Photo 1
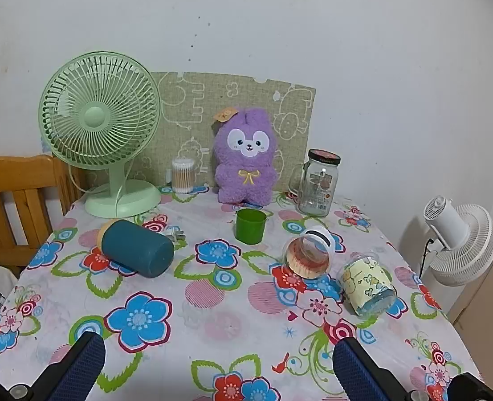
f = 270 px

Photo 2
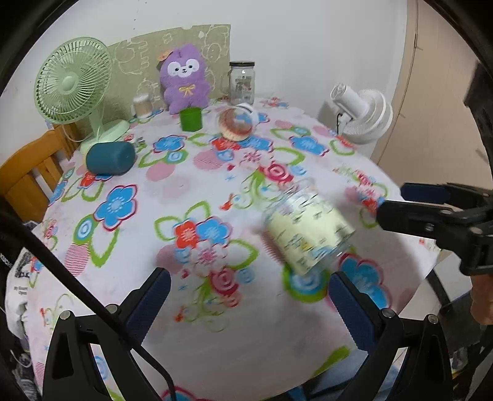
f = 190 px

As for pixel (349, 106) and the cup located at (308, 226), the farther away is pixel (349, 106).
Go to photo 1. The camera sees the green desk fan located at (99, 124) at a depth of 39.0 cm.
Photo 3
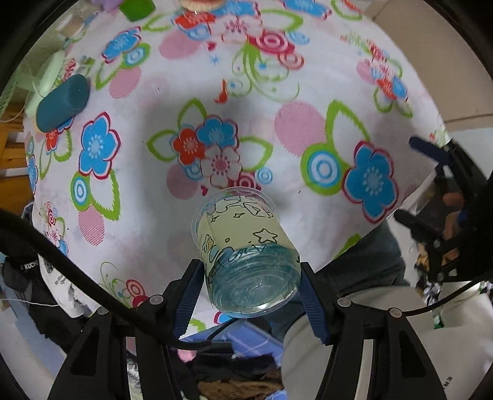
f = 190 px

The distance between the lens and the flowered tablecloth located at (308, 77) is 16.5 cm.
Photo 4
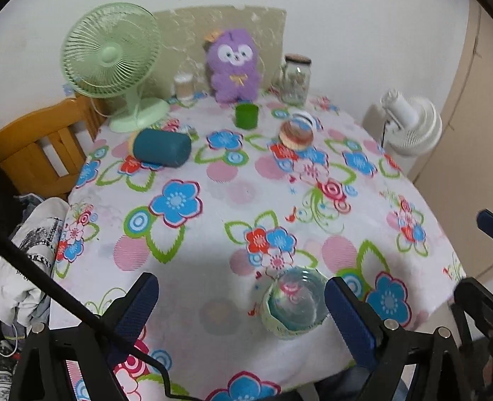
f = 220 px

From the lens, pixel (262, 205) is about 33.0 cm away.
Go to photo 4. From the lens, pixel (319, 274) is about 18.9 cm away.
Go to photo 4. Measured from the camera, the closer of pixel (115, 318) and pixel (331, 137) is pixel (115, 318).
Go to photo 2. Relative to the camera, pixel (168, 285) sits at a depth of 10.6 cm.
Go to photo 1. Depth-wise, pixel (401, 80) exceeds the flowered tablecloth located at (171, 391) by 43.6 cm.
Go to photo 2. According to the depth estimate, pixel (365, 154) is 110.4 cm from the camera.
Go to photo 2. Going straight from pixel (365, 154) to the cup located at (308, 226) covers 130.2 cm.
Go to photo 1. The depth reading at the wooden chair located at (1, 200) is 57.2 cm.
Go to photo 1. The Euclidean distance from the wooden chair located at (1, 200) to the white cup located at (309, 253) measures 83.6 cm.
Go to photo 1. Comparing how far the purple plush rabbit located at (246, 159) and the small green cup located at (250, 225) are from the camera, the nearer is the small green cup.
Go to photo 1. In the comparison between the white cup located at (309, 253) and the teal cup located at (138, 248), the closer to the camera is the teal cup.
